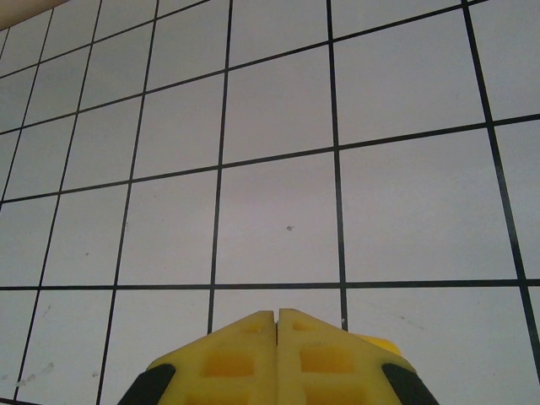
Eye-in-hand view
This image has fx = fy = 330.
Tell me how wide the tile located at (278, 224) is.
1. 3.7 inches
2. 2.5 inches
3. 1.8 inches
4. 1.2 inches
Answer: 1
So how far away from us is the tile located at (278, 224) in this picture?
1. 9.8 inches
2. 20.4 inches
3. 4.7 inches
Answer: 1
